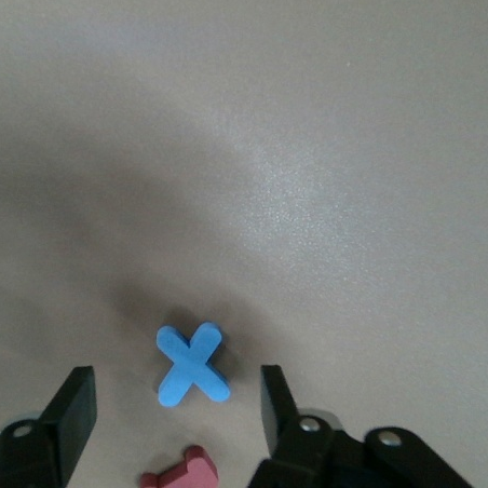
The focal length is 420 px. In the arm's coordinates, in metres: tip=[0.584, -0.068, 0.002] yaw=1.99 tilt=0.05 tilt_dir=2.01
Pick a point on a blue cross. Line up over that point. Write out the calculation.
Blue cross: pixel (193, 365)
Where the gripper would land: (177, 382)
Offset right in the picture ≈ 0.006 m
Offset up in the picture ≈ 0.008 m
Picture right, in the arm's axes = (cos(yaw), sin(yaw)) = (cos(1.99), sin(1.99)) = (-0.407, 0.913)
Picture up, in the arm's axes = (-sin(yaw), cos(yaw)) = (-0.913, -0.407)
Move = offset right × picture right + offset up × picture up = 0.006 × (-0.407, 0.913) + 0.008 × (-0.913, -0.407) = (-0.010, 0.002) m
Target = tip + move = (0.584, -0.068) + (-0.010, 0.002) = (0.574, -0.066) m
Distance to move = √((-0.010)² + 0.002²) = 0.010 m
Lined up before moving (within 0.02 m)? 0.010 < 0.02, so yes
